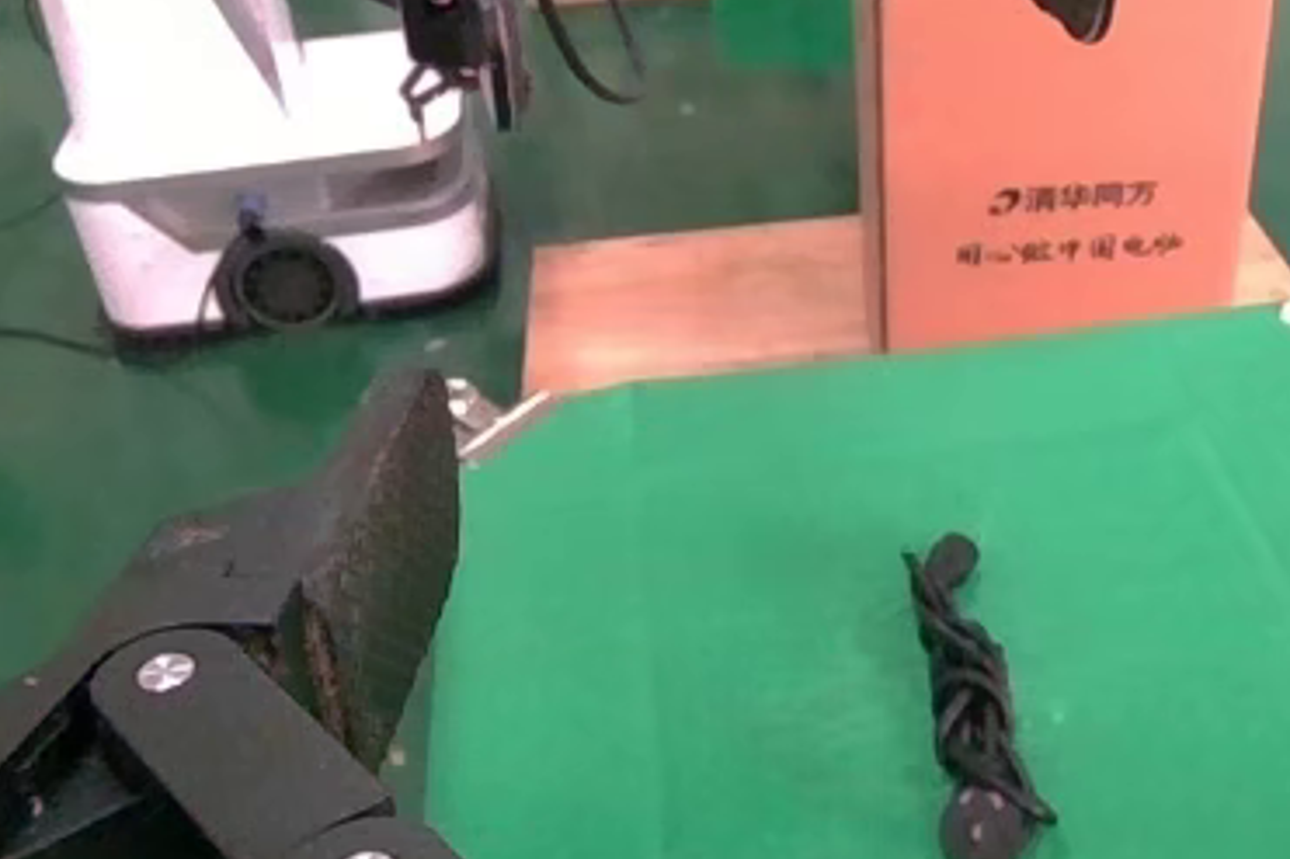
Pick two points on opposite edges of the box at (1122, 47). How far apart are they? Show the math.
Real size ≈ 38.8 cm
Edge pixels: (860, 58), (1267, 42)
Size in pixels = √((1267 - 860)² + (58 - 42)²) = 407 px
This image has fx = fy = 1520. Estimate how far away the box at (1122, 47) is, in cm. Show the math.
Depth = focal length · real size / size in pixels = 1520 · 38.8 / 407 = 144.9 cm
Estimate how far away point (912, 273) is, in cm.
155.9
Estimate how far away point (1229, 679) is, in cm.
72.1
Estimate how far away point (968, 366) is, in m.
0.942
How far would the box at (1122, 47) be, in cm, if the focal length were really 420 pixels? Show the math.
Depth = focal length · real size / size in pixels = 420 · 38.8 / 407 = 40.0 cm
